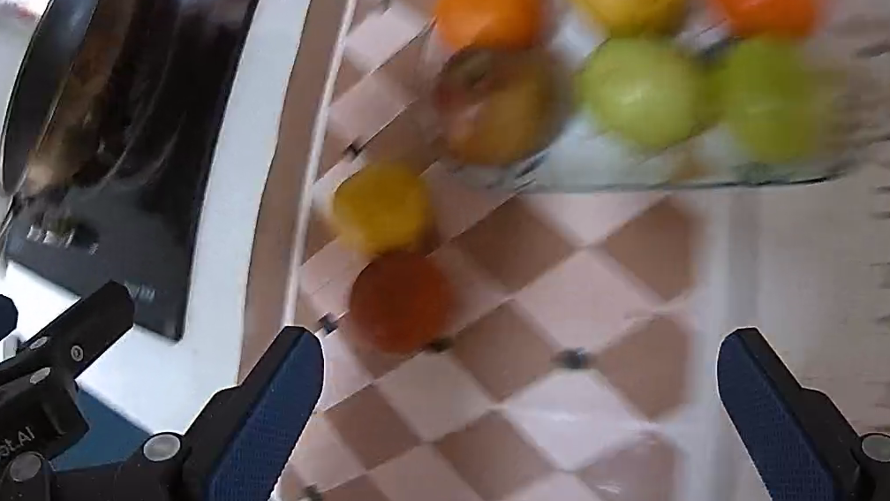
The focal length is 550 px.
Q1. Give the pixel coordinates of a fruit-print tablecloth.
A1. No fruit-print tablecloth visible

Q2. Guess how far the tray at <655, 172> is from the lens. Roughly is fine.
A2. 260 millimetres

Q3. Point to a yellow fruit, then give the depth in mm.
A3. <381, 205>, 286 millimetres

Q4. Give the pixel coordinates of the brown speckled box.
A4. Not in the image

